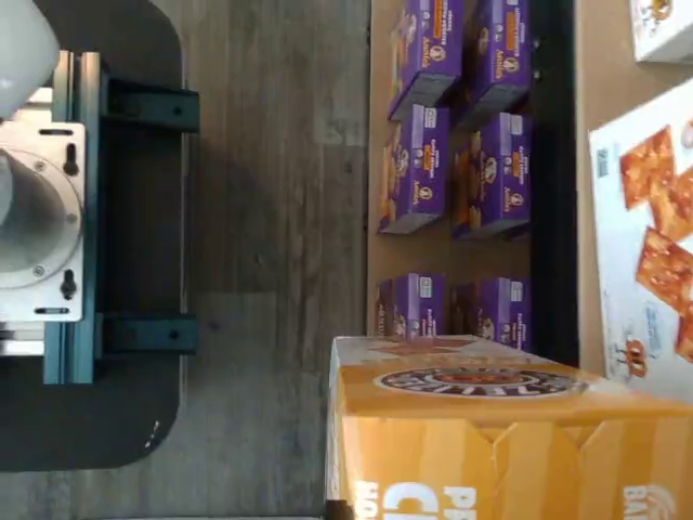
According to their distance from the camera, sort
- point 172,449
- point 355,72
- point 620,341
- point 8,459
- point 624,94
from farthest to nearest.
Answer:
point 355,72 → point 172,449 → point 8,459 → point 624,94 → point 620,341

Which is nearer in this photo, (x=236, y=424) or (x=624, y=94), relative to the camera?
(x=624, y=94)

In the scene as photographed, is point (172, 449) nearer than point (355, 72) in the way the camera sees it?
Yes

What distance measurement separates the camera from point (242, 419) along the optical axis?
1.019 meters

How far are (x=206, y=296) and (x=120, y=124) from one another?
15.87 inches

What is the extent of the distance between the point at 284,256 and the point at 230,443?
304 mm

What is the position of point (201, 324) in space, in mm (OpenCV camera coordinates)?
(-241, 82, 1021)

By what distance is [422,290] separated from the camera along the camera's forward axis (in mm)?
802

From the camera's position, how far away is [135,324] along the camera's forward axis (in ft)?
2.165

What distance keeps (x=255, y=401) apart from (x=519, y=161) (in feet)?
1.760

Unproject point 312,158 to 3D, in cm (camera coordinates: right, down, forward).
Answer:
(-7.1, -18.6, 107.2)

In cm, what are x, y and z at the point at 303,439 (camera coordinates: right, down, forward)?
(-8.2, 26.4, 103.2)

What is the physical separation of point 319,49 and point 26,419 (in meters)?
0.723

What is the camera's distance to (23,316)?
0.606m

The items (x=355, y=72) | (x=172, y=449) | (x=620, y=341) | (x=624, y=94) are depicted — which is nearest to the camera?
(x=620, y=341)

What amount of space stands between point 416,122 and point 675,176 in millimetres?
554

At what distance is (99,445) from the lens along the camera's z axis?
671mm

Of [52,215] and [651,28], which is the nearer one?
[651,28]

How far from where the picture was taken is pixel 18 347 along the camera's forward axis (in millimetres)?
654

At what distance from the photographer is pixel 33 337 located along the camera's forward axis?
25.88 inches

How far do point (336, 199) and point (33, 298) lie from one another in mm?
555

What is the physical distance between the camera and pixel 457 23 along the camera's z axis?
839mm

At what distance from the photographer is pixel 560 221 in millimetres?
385
